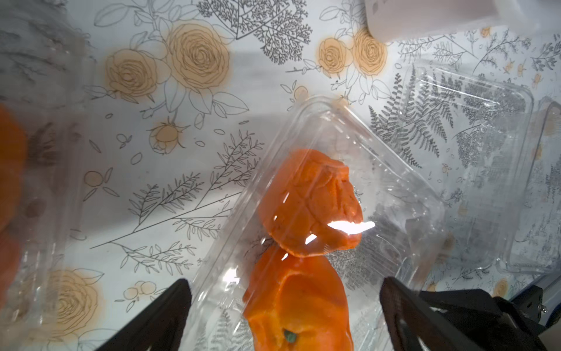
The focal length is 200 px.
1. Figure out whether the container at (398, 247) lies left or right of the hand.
right
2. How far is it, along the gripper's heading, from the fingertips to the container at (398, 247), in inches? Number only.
3.9
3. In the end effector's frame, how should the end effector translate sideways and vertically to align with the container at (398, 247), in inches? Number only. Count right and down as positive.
(5.0, 3.1)
